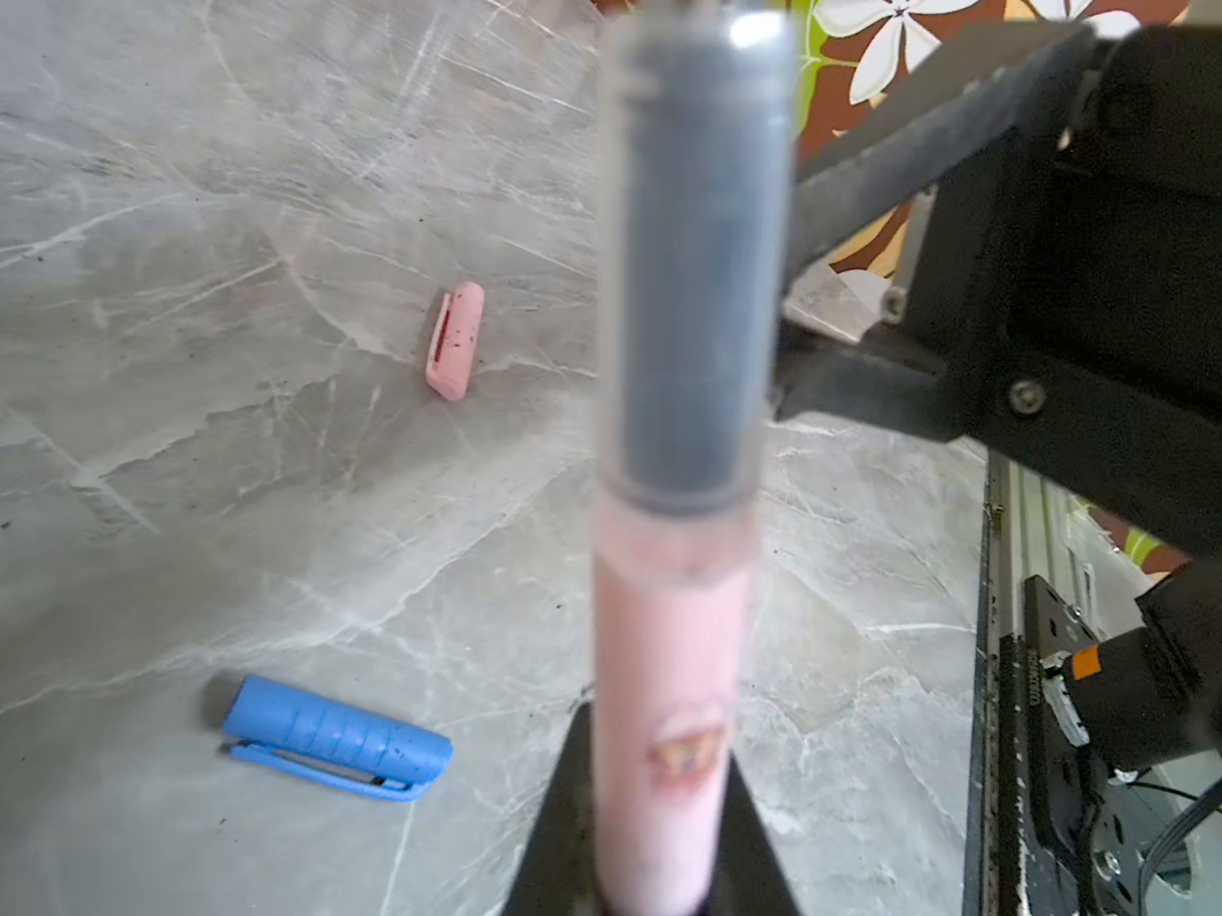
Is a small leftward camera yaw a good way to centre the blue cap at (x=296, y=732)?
yes
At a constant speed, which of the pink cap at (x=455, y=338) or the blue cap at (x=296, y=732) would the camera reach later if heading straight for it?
the pink cap
